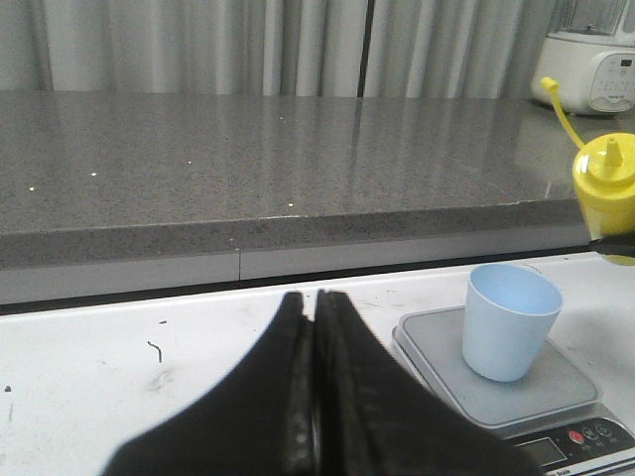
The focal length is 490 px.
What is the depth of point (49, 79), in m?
1.06
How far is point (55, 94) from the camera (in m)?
1.02
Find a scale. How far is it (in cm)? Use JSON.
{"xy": [550, 412], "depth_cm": 40.2}
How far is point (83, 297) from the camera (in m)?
0.55
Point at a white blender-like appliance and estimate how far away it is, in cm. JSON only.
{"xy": [587, 54], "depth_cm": 112.0}
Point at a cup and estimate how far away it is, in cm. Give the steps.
Pixel: (503, 349)
Endpoints: (503, 380), (519, 265)
Size in pixels = sqrt((519 - 503)**2 + (380 - 265)**2) = 116 px
Actual size ~ 10.1 cm
Distance = focal length * actual size / size in pixels = 490 * 10.1 / 116 = 42.7 cm
